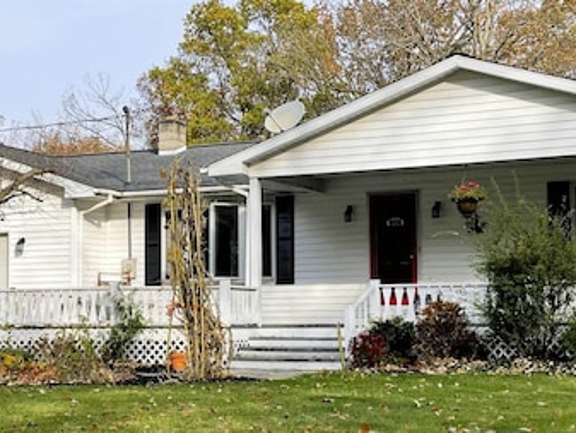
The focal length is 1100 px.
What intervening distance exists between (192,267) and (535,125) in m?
5.22

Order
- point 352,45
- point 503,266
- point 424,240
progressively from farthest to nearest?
point 352,45 → point 424,240 → point 503,266

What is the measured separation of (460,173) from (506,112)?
2.83m

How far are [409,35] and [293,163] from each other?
14535 millimetres

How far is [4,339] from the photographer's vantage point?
17.5 metres

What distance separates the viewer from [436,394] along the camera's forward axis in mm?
10919

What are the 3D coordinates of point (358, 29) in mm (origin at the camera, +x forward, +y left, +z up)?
(31616, -2012, 5356)

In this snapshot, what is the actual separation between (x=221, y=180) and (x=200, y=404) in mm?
8422

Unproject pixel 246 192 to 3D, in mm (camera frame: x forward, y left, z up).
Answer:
(18473, 691, 403)

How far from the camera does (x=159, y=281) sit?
65.2 feet

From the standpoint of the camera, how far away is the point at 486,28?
2924cm

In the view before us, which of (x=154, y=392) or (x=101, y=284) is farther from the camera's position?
(x=101, y=284)

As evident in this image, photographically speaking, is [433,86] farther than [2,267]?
No

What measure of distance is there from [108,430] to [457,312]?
6825 millimetres

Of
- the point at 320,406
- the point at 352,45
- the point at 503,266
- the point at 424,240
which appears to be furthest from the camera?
the point at 352,45

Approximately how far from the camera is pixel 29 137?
41041 millimetres

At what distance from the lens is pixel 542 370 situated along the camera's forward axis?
13.6m

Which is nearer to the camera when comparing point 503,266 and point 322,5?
point 503,266

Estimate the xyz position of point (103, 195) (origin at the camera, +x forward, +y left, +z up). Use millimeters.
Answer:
(19400, 3273, 364)

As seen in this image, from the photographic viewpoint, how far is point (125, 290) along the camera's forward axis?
17057 mm

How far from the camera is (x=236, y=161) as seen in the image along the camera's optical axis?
16908mm

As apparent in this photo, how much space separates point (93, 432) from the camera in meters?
8.82

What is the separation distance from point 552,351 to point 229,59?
73.6 ft
